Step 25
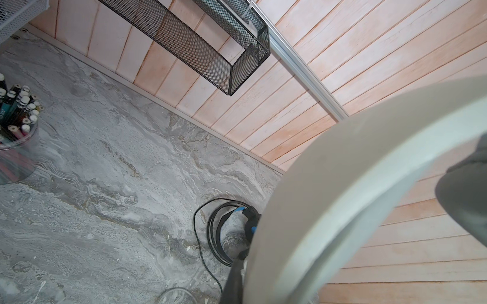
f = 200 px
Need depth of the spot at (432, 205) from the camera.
Approx. 0.686 m.
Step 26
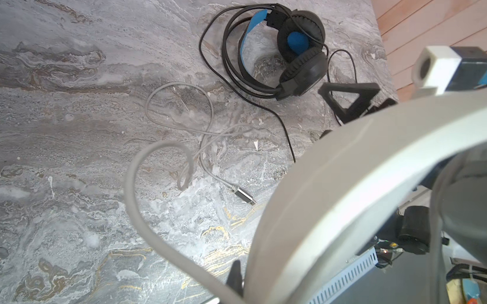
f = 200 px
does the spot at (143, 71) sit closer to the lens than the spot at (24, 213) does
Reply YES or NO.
NO.
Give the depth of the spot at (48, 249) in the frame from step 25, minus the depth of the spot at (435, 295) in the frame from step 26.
0.215 m.
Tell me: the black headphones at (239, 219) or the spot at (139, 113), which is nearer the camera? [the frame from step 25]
The spot at (139, 113).
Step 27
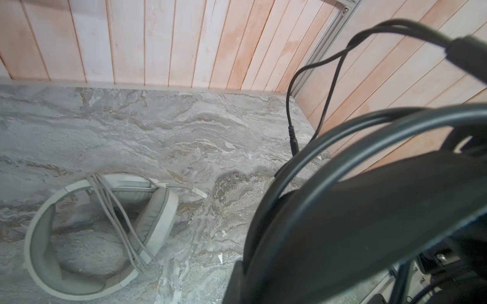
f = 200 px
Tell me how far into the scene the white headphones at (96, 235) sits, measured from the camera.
Approx. 0.363 m.
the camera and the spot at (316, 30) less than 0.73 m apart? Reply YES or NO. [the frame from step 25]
YES.
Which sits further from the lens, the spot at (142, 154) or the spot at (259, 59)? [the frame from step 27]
The spot at (259, 59).
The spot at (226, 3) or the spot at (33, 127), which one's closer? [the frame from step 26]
The spot at (33, 127).
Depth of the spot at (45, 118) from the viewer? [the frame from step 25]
Approx. 0.435 m.
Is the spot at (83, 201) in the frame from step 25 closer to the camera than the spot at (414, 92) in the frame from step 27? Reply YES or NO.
YES.
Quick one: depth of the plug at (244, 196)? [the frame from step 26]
Approx. 0.383 m.
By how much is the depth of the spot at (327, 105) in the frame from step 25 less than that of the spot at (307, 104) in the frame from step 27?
0.282 m.
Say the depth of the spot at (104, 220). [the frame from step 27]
Approx. 0.379 m.
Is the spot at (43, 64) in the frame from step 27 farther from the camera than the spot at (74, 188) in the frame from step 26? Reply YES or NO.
YES.
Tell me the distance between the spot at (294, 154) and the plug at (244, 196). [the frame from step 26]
Approx. 0.150 m.
